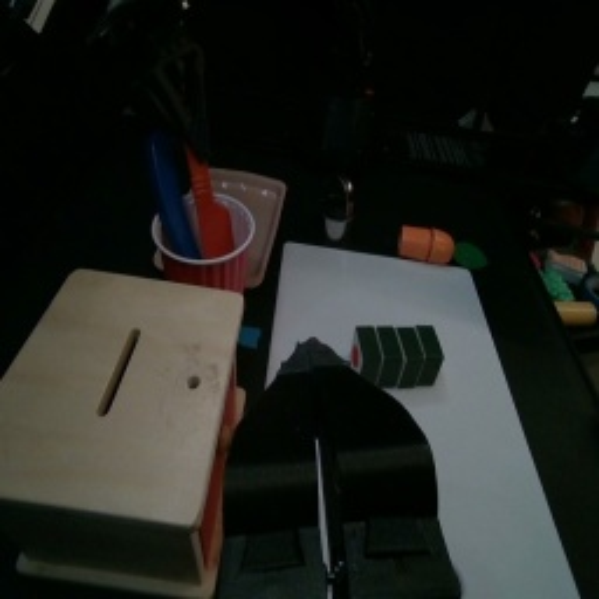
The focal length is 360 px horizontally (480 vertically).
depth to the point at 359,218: 57.8cm
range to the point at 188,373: 24.7cm
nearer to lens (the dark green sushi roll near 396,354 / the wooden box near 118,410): The wooden box
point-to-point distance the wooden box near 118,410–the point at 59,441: 3.3cm
